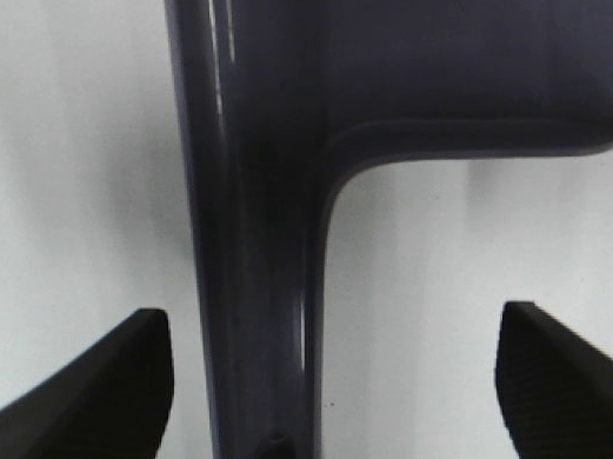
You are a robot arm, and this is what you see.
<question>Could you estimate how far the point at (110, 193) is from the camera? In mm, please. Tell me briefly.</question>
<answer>The point at (110, 193) lies at roughly 159 millimetres from the camera.</answer>
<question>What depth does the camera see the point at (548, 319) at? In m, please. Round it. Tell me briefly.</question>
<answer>From the lens, the point at (548, 319) is about 0.11 metres away.</answer>
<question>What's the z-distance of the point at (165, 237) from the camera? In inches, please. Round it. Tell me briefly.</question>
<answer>The point at (165, 237) appears at a camera distance of 7 inches.</answer>
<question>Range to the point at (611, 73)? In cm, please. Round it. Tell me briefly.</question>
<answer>The point at (611, 73) lies at roughly 15 centimetres from the camera.</answer>
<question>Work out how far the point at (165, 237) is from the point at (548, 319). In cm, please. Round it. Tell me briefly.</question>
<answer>The estimated distance from the point at (548, 319) to the point at (165, 237) is 10 centimetres.</answer>
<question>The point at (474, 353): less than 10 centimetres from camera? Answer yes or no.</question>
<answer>No.</answer>
